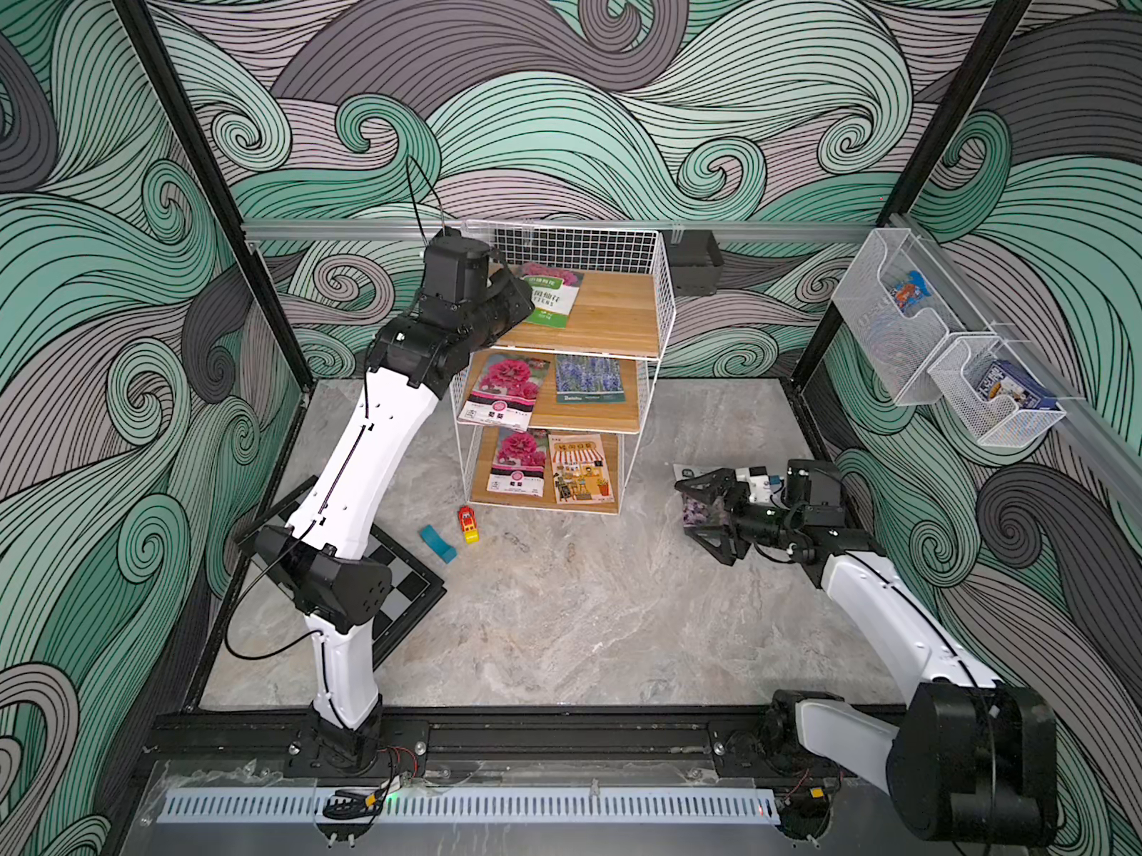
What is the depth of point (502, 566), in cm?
93.8
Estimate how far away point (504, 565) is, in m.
0.938
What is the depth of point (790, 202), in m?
0.953
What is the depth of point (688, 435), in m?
1.138
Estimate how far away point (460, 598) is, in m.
0.901
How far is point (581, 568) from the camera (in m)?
0.937
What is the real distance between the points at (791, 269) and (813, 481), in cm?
58.8
